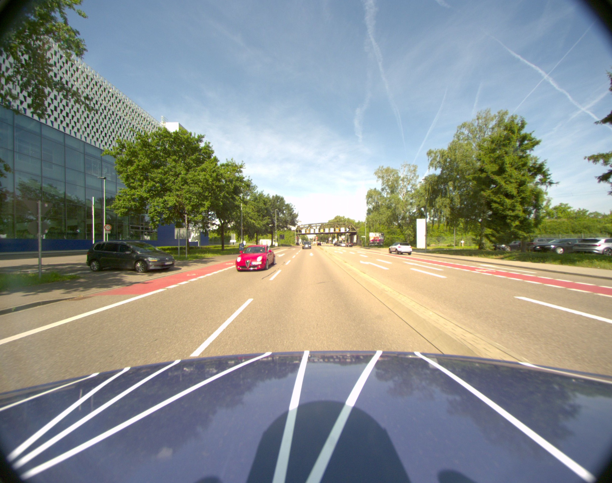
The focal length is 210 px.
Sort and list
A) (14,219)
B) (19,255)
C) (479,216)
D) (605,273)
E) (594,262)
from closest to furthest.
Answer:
(605,273) < (594,262) < (479,216) < (19,255) < (14,219)

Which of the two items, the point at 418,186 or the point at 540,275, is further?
the point at 418,186

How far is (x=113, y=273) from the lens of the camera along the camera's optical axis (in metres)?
11.7

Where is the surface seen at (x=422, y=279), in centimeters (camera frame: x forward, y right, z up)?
(933, 502, -153)

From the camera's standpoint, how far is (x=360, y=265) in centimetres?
1403

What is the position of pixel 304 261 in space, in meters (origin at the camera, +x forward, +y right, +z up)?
(17.73, -0.18, -1.42)

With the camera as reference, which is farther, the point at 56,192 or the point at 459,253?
the point at 56,192

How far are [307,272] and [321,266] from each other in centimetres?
270

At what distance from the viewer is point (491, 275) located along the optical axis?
10.9 m

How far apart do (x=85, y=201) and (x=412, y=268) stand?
75102 millimetres

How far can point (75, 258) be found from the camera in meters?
21.8

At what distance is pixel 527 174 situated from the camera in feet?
56.6

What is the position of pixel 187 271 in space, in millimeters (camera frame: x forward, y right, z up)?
(13262, -7382, -1675)

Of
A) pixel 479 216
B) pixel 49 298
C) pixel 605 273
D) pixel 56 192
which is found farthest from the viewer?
pixel 56 192

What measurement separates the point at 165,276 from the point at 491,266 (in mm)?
20943

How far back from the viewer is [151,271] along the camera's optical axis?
36.3ft

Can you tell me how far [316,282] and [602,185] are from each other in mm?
16826

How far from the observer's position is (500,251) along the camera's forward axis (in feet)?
72.6

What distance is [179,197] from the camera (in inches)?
932

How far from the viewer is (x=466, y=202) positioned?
72.5ft

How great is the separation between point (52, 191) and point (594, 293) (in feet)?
243

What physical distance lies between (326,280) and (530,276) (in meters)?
10.7

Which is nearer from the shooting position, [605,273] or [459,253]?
[605,273]
